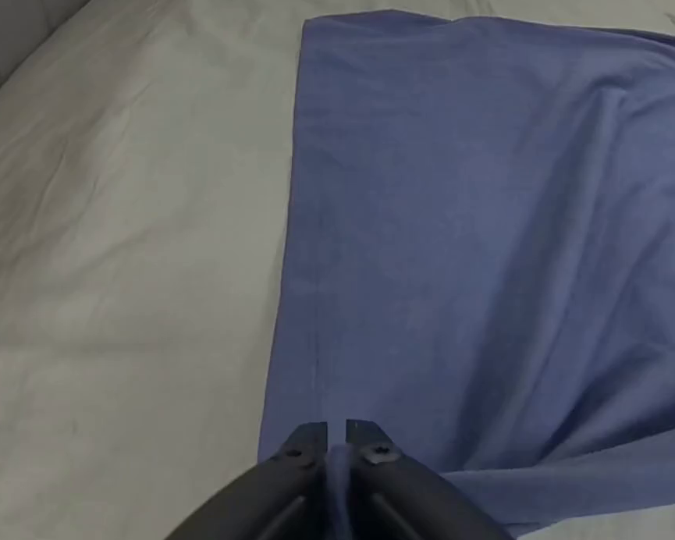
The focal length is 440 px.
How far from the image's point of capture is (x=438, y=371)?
183 mm

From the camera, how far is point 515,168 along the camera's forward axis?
0.256 meters

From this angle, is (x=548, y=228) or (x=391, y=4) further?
(x=391, y=4)

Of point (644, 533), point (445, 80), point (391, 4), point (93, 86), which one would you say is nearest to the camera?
point (644, 533)

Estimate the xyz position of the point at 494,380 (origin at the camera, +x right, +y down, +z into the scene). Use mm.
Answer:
(65, 47, 175)

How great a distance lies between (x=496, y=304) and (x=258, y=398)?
0.383 ft

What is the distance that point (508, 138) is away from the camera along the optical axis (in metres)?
0.273

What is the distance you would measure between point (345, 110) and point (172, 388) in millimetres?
215

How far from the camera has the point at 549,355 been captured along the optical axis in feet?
0.575

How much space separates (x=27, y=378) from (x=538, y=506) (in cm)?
23.8

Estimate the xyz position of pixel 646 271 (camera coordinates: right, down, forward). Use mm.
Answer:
(161, 3, 196)

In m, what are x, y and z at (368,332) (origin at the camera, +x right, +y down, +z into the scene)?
(0.014, 0.028, 0.198)

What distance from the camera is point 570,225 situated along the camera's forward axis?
0.217 meters

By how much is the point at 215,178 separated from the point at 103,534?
0.685ft

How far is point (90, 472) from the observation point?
0.541 feet

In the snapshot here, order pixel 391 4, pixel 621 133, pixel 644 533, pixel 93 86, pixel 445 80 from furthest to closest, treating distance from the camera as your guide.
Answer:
pixel 391 4, pixel 93 86, pixel 445 80, pixel 621 133, pixel 644 533

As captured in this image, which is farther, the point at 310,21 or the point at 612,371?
the point at 310,21

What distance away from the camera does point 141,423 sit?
0.179 metres

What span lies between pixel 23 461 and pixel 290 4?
1.565 feet

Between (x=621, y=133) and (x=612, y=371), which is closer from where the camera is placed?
(x=612, y=371)

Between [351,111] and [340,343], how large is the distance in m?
0.176

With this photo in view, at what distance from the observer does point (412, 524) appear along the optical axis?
0.228 feet

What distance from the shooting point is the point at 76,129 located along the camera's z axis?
320 millimetres
